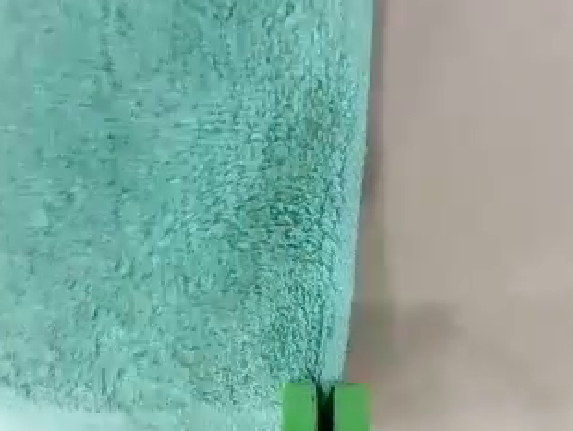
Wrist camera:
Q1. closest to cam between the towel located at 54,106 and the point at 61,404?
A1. the towel located at 54,106

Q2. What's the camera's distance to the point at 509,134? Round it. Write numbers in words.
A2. fourteen centimetres

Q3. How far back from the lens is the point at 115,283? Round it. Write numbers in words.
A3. sixteen centimetres

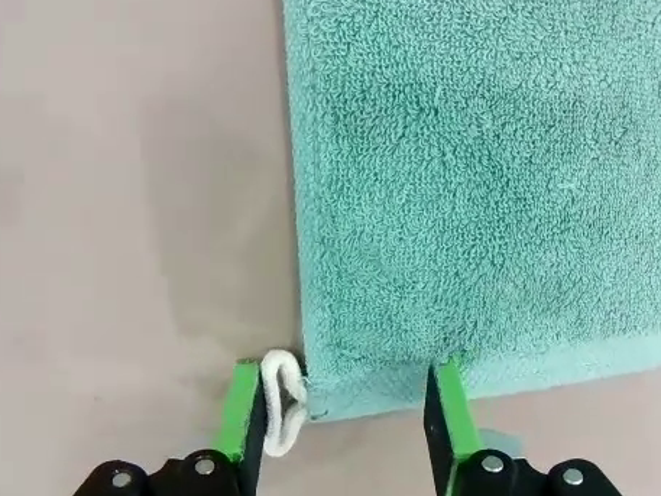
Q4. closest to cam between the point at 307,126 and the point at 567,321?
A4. the point at 307,126

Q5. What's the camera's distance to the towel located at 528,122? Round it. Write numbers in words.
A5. thirteen centimetres

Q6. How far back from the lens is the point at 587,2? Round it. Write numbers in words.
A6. twelve centimetres

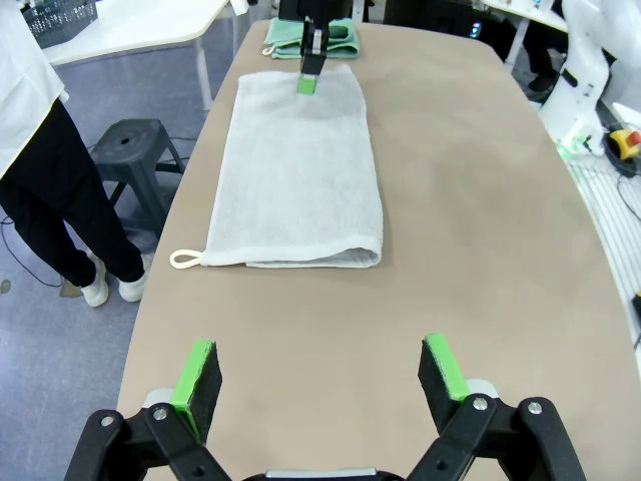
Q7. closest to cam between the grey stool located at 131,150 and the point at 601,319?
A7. the point at 601,319

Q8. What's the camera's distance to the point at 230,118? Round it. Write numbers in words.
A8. fifty-three centimetres

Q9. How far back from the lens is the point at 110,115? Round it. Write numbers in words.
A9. one hundred ninety-eight centimetres

